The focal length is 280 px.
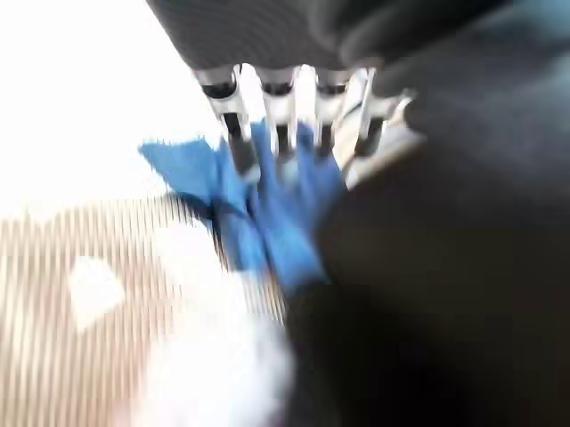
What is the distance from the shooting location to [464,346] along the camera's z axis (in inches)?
3.13

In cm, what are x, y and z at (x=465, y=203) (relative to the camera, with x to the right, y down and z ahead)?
(5.1, -0.8, 8.1)

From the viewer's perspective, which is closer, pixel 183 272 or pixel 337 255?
pixel 337 255

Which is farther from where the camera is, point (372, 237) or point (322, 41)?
point (372, 237)

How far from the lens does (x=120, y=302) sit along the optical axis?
0.643ft

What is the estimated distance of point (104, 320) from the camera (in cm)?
18.9

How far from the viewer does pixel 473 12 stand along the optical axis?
5.3cm

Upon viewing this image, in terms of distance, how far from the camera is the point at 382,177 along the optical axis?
95 mm

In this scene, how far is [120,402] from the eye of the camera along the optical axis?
0.170m

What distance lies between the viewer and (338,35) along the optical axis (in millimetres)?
59

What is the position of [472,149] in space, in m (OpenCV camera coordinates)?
(0.043, -0.019, 0.067)

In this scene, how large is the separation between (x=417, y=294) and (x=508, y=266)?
0.026m

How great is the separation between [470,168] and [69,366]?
234 mm

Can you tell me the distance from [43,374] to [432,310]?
0.220 m

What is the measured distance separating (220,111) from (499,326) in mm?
99

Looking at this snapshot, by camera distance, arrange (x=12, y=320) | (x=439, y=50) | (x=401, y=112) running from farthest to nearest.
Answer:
(x=12, y=320)
(x=401, y=112)
(x=439, y=50)

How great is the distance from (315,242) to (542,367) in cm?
7.0

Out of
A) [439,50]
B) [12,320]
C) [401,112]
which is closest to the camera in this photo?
[439,50]

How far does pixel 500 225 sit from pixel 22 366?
0.252m

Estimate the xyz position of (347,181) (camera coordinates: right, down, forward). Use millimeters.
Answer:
(40, -33, 195)

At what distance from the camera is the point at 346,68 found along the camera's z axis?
0.229ft

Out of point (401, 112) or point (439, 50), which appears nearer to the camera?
point (439, 50)

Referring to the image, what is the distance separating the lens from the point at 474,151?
0.220 feet
